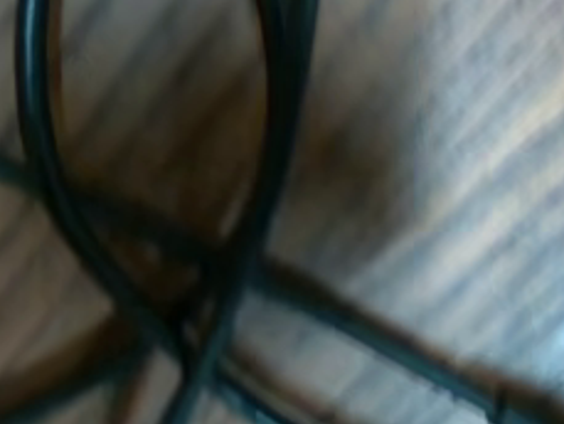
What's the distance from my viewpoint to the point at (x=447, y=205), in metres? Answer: 0.131 metres
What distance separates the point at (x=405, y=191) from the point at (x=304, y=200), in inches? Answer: 0.6 inches
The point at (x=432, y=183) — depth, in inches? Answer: 5.1 inches
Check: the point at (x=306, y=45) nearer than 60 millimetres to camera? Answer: nope
